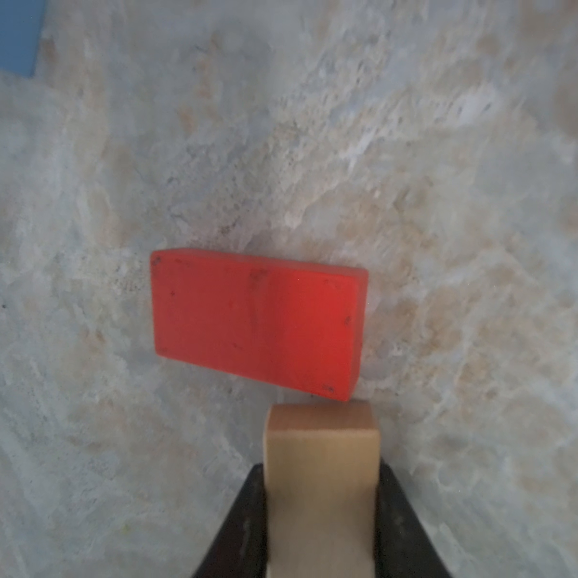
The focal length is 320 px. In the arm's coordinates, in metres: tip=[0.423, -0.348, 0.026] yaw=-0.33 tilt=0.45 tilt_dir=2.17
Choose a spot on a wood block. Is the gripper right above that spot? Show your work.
Wood block: pixel (324, 438)
Going straight down, the gripper lands at: (323, 476)
Error right in the image ≈ 0.004 m
Error up in the image ≈ 0.019 m
Image right, in the arm's axes = (cos(yaw), sin(yaw)) = (cos(-0.33), sin(-0.33)) = (0.946, -0.324)
Image up, in the arm's axes = (-sin(yaw), cos(yaw)) = (0.324, 0.946)
Move = error right × image right + error up × image up = 0.004 × (0.946, -0.324) + 0.019 × (0.324, 0.946) = (0.010, 0.017) m
Goal = tip + move = (0.423, -0.348) + (0.010, 0.017) = (0.433, -0.331) m
Length of the move = √(0.010² + 0.017²) = 0.01972 m
Lined up (within 0.02 m)? 0.01972 < 0.02, so yes
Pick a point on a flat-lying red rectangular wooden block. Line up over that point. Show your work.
Flat-lying red rectangular wooden block: pixel (266, 320)
Going straight down, the gripper lands at: (323, 476)
Error right in the image ≈ -0.012 m
Error up in the image ≈ 0.045 m
Image right, in the arm's axes = (cos(yaw), sin(yaw)) = (cos(-0.33), sin(-0.33)) = (0.946, -0.324)
Image up, in the arm's axes = (-sin(yaw), cos(yaw)) = (0.324, 0.946)
Move = error right × image right + error up × image up = -0.012 × (0.946, -0.324) + 0.045 × (0.324, 0.946) = (0.003, 0.046) m
Goal = tip + move = (0.423, -0.348) + (0.003, 0.046) = (0.426, -0.302) m
Length of the move = √(0.003² + 0.046²) = 0.046 m
Lined up before the move (within 0.02 m)? 0.046 ≥ 0.02, so no
